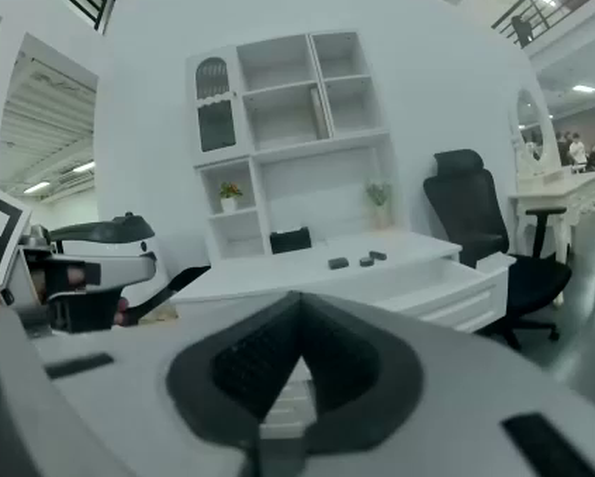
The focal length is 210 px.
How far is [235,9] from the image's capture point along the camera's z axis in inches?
36.62

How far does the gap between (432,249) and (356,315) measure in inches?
28.85

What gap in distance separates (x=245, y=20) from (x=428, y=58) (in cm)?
133.9

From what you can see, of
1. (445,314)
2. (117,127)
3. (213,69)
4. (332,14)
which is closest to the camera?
(445,314)

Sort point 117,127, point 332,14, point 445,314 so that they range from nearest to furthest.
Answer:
point 445,314
point 332,14
point 117,127

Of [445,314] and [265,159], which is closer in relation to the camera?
[445,314]

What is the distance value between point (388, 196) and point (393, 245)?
374mm

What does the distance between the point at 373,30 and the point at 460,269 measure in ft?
5.143

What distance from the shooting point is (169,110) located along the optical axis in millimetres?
1087

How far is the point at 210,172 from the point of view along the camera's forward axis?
1.032 m

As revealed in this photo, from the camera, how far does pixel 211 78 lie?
855 mm

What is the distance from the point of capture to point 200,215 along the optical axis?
100.3 cm

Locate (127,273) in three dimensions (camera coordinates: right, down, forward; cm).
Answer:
(-14.7, 3.7, 16.1)

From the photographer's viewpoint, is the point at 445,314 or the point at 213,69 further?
the point at 213,69

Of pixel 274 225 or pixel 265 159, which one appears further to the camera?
pixel 274 225

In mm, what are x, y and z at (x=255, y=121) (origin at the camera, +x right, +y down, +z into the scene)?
(-260, -682, 1118)

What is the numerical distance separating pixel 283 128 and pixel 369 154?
537 millimetres

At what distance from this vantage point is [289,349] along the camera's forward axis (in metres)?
0.109

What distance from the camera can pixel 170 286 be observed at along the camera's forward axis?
104.6cm

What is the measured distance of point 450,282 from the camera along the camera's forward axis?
0.659 meters

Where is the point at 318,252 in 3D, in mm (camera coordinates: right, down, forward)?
(97, 67, 994)

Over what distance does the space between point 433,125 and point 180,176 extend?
1.648 metres

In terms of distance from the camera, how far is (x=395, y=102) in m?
1.063
